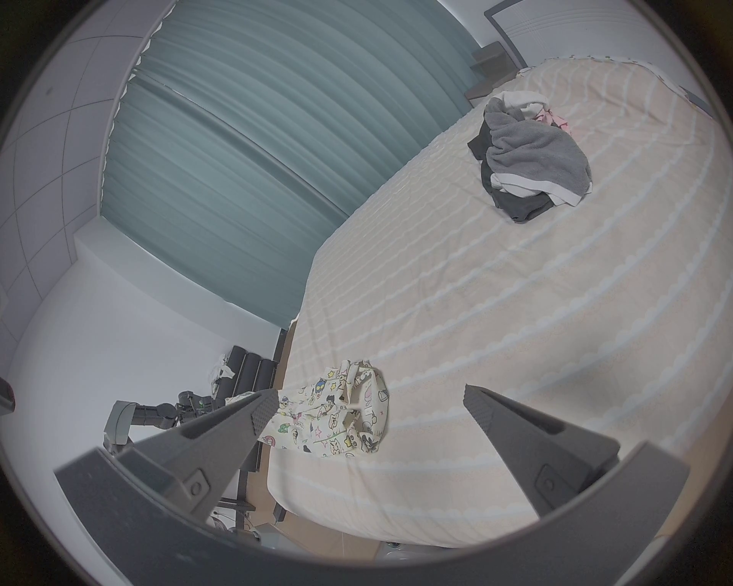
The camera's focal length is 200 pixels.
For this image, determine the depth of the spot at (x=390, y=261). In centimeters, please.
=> That's 63cm.
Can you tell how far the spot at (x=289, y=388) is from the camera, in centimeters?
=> It's 71cm away.
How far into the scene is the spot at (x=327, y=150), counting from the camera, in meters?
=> Close to 1.18m.
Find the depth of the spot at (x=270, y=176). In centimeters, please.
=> It's roughly 127cm from the lens.
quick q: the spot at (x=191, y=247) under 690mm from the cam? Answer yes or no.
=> No.
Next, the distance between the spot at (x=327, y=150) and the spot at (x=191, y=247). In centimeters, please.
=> roughly 163cm
